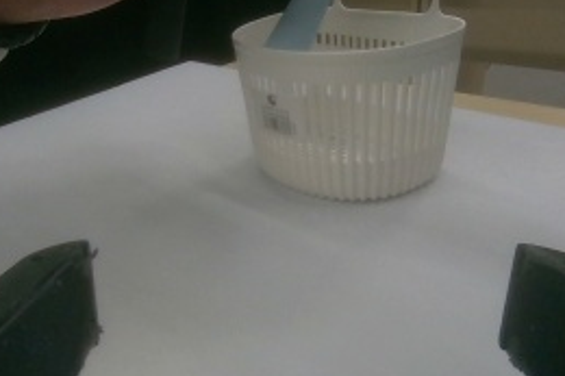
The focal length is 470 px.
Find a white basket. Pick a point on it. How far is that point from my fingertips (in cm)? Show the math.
Where the fingertips would meet: at (290, 257), depth: about 11.2 cm
White basket: at (348, 101), depth: about 28.3 cm
Ahead = object depth - fingertip depth = 28.3 - 11.2 = 17.1 cm
Right of the fingertips: about 4.8 cm
Down from the fingertips: about -8.4 cm
Straight-line distance = sqrt(ahead^2 + right^2 + down^2) = sqrt(17.1^2 + 4.8^2 + (-8.4)^2) = 19.6 cm
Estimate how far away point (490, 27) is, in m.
1.417
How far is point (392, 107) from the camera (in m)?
0.284
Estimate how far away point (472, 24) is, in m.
1.451
